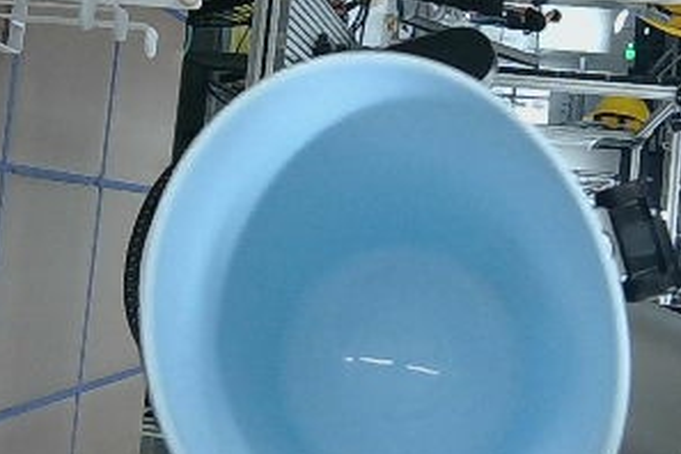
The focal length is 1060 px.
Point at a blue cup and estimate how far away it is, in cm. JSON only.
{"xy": [388, 351], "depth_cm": 20.5}
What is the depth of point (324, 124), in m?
0.166
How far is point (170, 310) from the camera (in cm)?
17.0
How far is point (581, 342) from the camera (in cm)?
16.6
